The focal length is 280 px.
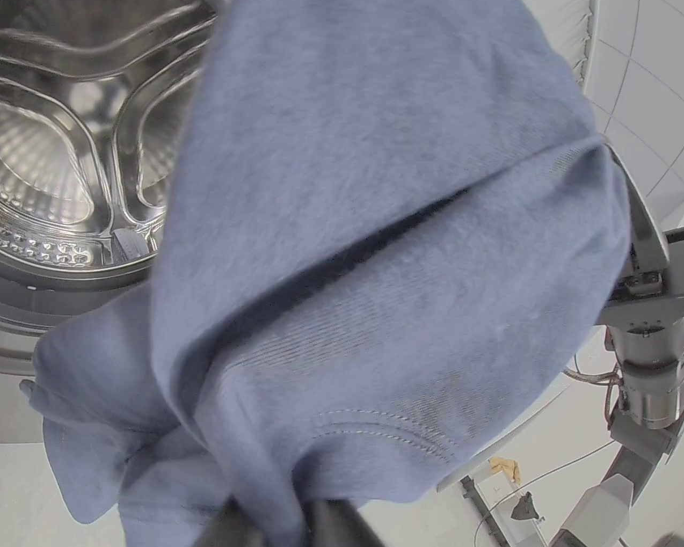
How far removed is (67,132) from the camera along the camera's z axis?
0.281 metres

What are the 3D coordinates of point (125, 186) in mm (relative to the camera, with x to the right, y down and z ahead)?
(-375, -174, 403)

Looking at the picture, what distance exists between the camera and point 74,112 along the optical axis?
27.2cm

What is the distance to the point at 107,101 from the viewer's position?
11.68 inches

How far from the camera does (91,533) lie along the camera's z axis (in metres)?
0.198

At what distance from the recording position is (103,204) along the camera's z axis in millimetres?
391

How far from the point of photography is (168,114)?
38.0 cm

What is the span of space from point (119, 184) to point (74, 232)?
123mm

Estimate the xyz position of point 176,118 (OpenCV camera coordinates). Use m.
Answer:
(-0.260, -0.273, 0.395)

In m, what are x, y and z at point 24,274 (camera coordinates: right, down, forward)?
(-0.321, -0.017, 0.175)

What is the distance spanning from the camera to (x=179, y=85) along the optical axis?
1.177 ft

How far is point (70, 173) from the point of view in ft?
1.034

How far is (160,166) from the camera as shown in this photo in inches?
16.98

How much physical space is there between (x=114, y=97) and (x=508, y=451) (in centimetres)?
286.7
